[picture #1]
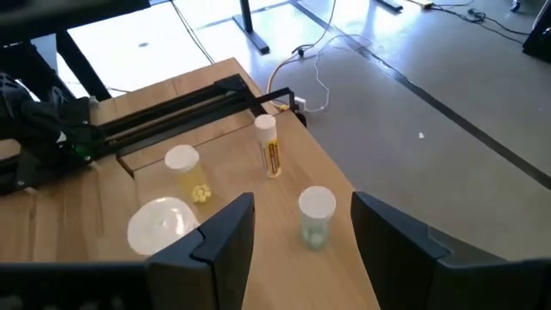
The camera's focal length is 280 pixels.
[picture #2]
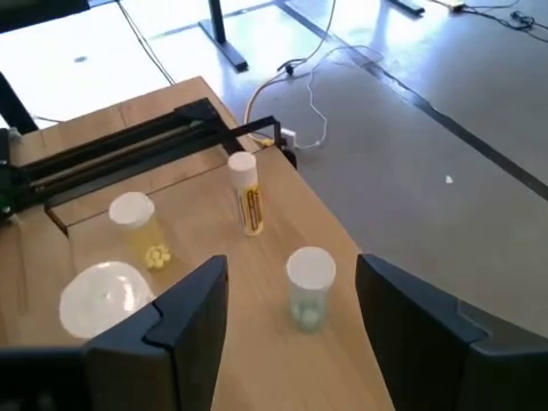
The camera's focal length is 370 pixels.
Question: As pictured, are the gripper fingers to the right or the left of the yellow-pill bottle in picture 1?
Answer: right

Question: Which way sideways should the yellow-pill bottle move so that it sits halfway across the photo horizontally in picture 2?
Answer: right

